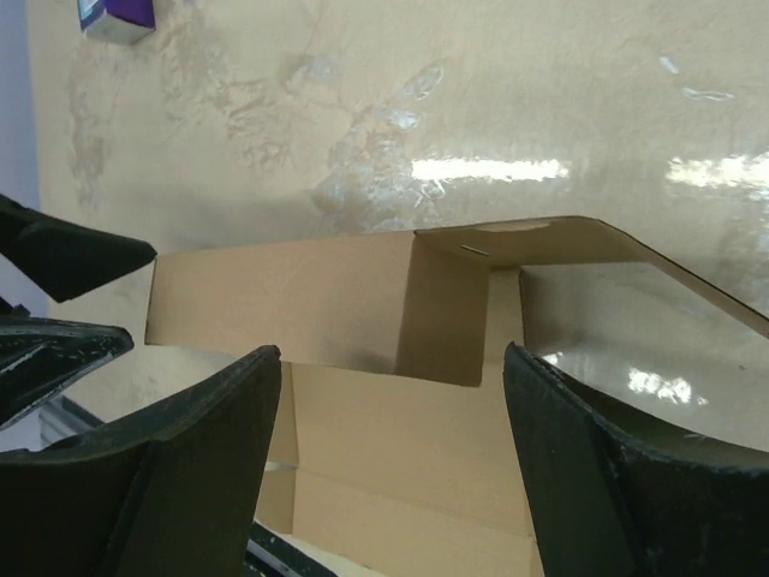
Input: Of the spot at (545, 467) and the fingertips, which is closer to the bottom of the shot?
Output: The spot at (545, 467).
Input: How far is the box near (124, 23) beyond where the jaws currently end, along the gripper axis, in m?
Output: 0.330 m.
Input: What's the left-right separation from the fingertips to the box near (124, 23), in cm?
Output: 21.8 cm to the left.
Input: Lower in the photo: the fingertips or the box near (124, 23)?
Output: The fingertips.
